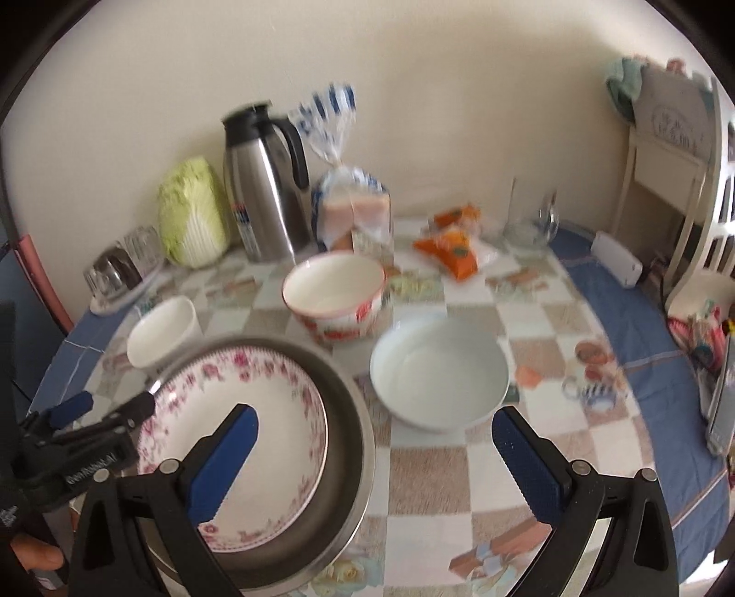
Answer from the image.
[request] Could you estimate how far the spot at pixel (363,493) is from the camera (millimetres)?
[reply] 149 millimetres.
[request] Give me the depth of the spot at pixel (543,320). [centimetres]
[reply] 31.2 centimetres.
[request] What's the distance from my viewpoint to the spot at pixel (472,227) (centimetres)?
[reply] 43.7 centimetres.
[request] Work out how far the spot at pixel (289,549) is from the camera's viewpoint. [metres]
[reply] 0.133 metres.
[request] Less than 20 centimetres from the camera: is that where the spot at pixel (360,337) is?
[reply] No.
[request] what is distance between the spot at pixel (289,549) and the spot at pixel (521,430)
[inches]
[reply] 6.3 inches.
